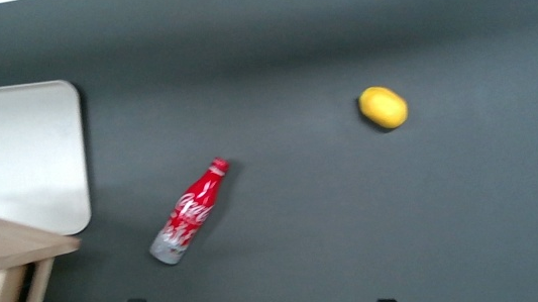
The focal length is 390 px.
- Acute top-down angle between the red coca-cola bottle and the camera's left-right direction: 57 degrees
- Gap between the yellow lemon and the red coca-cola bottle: 23.9cm
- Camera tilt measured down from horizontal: 85 degrees
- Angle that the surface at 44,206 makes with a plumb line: 90 degrees
